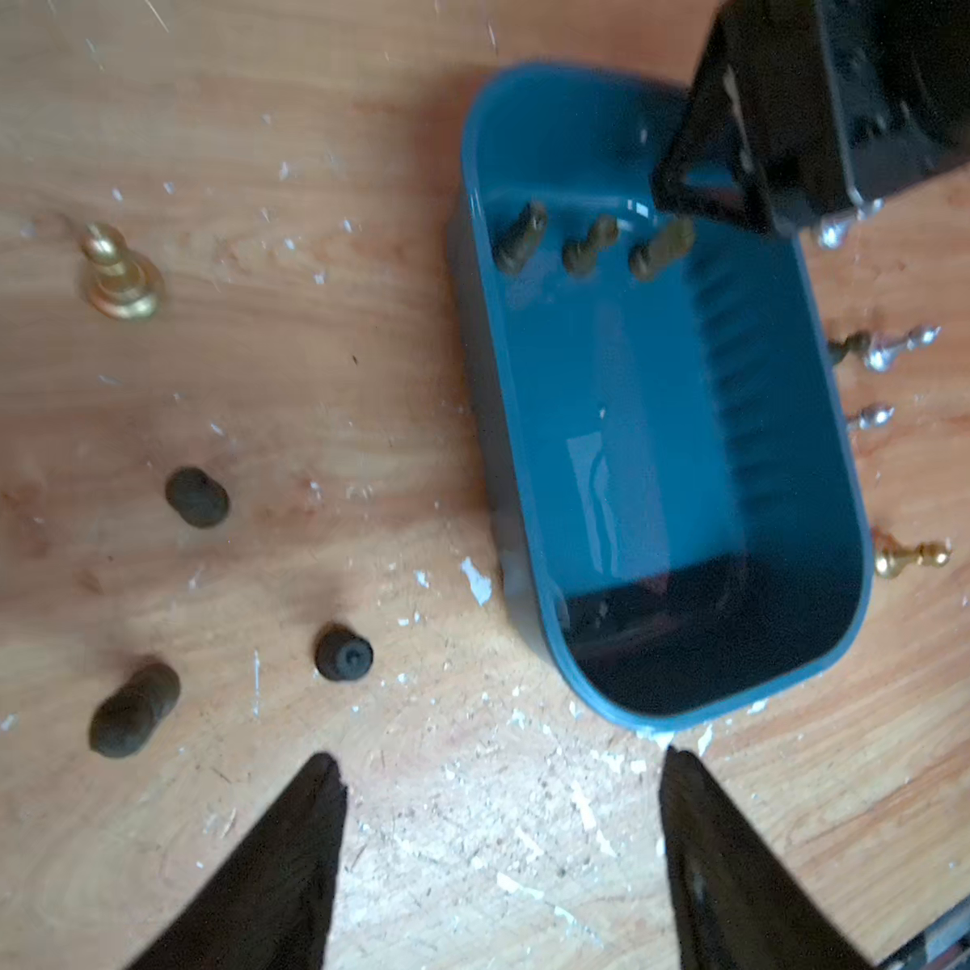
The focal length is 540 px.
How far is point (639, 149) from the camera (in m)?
0.268
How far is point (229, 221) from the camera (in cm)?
22.0
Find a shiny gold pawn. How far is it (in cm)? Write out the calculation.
Location: (122, 280)
Opposite edges: (121, 234), (122, 319)
Span in the image = sqrt((122 - 121)**2 + (319 - 234)**2) = 85 px
Actual span ~ 3.0 cm
Distance = focal length * actual span / span in the image = 540 * 3.0 / 85 = 19.1 cm
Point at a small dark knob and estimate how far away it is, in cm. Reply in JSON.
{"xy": [122, 729], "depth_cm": 14.1}
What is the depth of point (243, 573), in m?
0.203
